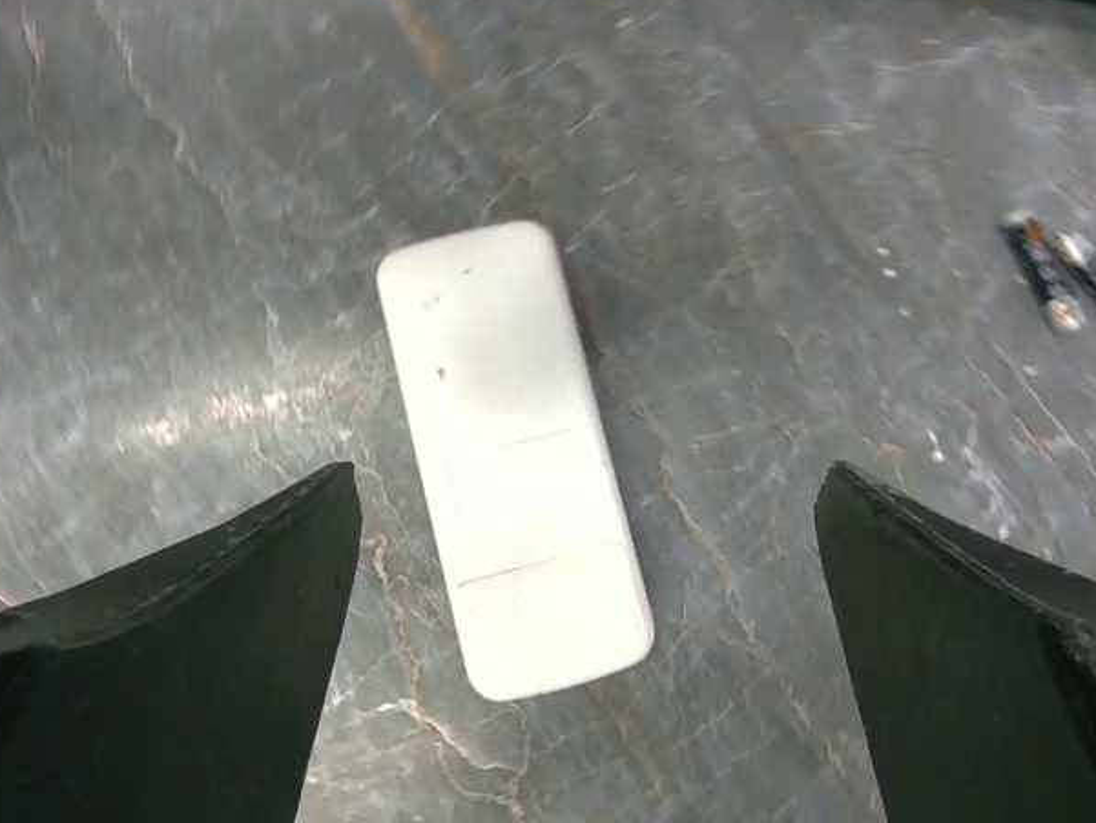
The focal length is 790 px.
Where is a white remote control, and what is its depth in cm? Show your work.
Position in the image: (538, 557)
Opposite edges: (456, 233), (569, 685)
Apparent size = sqrt((569 - 456)**2 + (685 - 233)**2) = 466 px
Actual size ~ 13.2 cm
Depth = focal length * actual size / apparent size = 790 * 13.2 / 466 = 22.4 cm
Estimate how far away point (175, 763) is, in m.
0.083
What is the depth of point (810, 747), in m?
0.234
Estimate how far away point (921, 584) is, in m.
0.101
